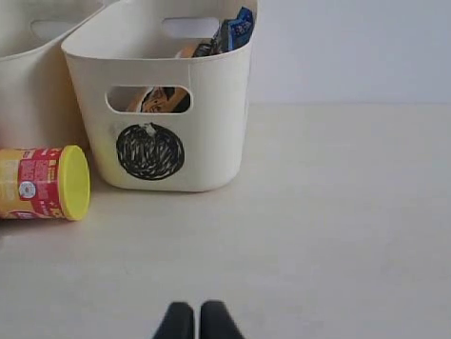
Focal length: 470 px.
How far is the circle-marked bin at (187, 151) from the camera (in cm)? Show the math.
True size ≈ 16.1 cm
Edges: (77, 95), (246, 95)
Apparent size = 246 - 77 = 169 px
Distance = focal length × true size / apparent size = 470 × 16.1 / 169 = 44.8 cm
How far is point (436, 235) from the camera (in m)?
0.41
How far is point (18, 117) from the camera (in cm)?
45.4
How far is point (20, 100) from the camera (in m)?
0.45
